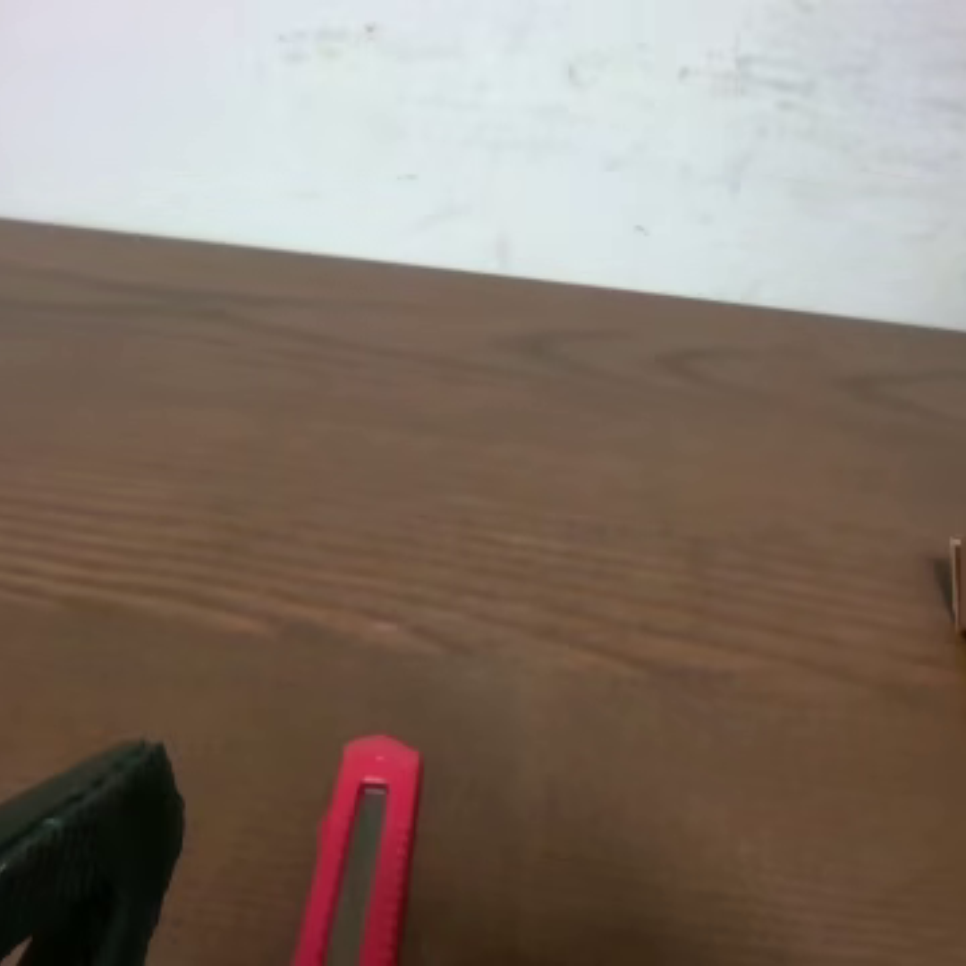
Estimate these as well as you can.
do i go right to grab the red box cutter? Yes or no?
No.
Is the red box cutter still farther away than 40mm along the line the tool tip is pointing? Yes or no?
Yes.
